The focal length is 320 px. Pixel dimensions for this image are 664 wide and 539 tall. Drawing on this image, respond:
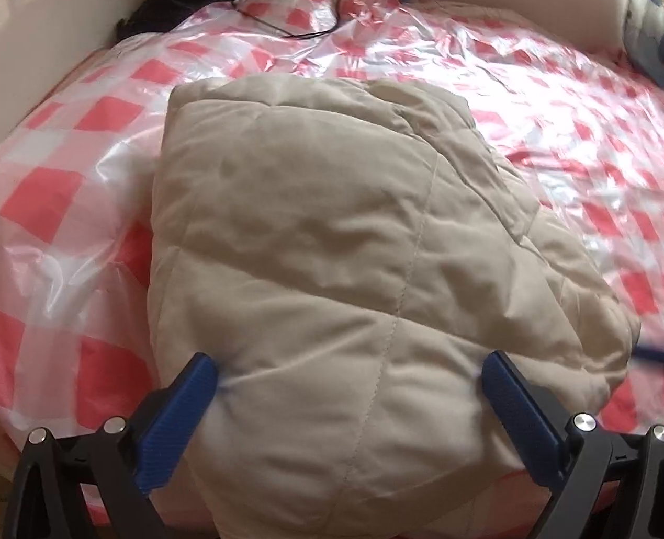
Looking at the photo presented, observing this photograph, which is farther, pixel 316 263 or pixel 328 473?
pixel 316 263

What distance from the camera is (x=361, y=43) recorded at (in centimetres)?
59.2

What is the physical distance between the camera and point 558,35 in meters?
0.784

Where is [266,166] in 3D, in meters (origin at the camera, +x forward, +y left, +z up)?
(0.127, 0.027, 0.042)

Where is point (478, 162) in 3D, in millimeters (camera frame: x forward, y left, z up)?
(151, -77, 57)

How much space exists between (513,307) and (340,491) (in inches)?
3.74

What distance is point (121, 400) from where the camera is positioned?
164 mm

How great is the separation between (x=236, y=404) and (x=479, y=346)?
90 mm

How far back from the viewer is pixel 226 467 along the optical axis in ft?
0.297

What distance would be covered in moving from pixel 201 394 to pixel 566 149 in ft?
1.881

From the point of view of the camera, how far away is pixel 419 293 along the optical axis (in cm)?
11.2

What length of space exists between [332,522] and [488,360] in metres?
0.079

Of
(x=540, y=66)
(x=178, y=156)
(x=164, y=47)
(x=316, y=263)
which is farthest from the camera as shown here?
(x=540, y=66)

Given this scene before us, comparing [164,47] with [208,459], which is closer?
[208,459]

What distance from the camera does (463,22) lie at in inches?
27.42

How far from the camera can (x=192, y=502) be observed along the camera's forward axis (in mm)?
154

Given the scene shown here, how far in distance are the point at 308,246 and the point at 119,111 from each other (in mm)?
272

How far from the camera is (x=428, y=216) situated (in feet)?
0.408

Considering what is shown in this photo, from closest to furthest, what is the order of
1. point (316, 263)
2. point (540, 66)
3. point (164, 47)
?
1. point (316, 263)
2. point (164, 47)
3. point (540, 66)

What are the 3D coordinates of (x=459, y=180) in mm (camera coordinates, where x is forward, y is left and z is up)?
(143, -61, 43)

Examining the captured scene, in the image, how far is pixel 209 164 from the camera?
135mm

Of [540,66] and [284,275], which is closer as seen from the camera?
[284,275]

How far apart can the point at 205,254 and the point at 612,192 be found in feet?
1.773
